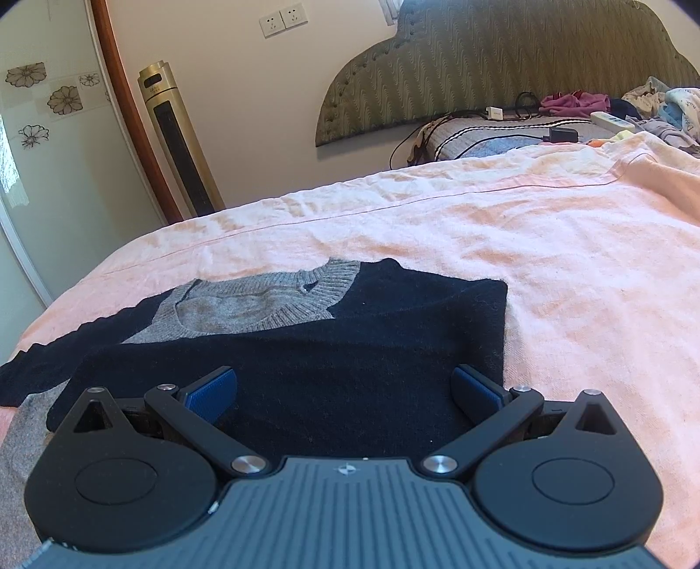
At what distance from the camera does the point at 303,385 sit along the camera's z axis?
16.2 cm

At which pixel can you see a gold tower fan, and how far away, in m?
[179,145], 0.948 m

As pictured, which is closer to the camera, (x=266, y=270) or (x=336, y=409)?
(x=336, y=409)

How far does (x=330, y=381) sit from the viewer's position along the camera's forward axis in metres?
0.159

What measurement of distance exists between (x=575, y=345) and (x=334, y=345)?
12.6cm

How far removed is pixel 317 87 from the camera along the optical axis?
1.013 m

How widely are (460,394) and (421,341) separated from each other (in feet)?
0.160

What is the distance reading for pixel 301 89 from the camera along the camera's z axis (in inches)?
40.24

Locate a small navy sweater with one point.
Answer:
(350, 332)

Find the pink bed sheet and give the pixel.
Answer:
(546, 262)

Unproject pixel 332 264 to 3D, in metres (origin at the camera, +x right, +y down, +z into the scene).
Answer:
(-0.013, -0.025, 0.269)

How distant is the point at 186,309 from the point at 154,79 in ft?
3.508

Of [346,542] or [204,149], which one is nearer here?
[346,542]

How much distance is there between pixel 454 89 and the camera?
3.092ft

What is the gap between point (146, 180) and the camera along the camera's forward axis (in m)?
1.216

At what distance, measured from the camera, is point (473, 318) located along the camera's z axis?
6.38 inches

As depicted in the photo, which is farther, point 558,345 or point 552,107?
point 552,107

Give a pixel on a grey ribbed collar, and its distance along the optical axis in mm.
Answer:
(280, 301), 245 mm

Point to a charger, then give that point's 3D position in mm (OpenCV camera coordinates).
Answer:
(564, 133), at (473, -352, 531)

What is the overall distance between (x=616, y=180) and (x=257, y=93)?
46.98 inches

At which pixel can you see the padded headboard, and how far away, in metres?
[502,61], 0.843 metres

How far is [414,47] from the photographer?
0.875m

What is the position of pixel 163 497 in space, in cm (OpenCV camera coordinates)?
(-3.3, 3.6, 4.3)
